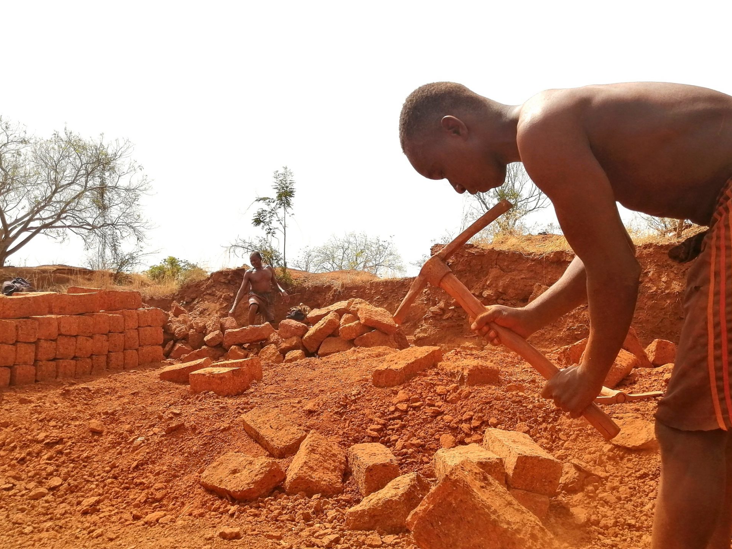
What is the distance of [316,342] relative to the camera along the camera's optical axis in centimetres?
752

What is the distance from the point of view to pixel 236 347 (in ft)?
27.6

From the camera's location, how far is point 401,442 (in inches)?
127

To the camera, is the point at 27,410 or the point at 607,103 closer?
the point at 607,103

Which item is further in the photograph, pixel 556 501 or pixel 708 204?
pixel 556 501

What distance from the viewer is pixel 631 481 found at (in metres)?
2.59

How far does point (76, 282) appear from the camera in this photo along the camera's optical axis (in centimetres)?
1569

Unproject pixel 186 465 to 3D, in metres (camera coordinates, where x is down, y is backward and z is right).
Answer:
(1.12, -3.47, -1.05)

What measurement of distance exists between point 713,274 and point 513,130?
29.6 inches

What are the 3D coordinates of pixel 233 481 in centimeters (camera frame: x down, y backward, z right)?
(105, -299, -67)

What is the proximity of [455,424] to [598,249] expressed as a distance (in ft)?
6.49

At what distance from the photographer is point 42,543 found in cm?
282

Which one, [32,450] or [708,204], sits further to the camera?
[32,450]

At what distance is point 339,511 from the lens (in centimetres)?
272

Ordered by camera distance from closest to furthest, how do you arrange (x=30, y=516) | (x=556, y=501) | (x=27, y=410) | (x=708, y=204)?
1. (x=708, y=204)
2. (x=556, y=501)
3. (x=30, y=516)
4. (x=27, y=410)

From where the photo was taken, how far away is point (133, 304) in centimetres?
795

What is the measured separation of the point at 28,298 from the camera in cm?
664

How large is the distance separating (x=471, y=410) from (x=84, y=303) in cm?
552

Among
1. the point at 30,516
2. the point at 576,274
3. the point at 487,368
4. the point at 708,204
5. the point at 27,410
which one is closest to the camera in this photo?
the point at 708,204

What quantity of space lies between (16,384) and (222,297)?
7123mm

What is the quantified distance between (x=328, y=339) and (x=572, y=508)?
5.11 meters

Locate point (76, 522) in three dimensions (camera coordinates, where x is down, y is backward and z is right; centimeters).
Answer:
(126, -302, -147)

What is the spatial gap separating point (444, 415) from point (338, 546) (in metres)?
1.18
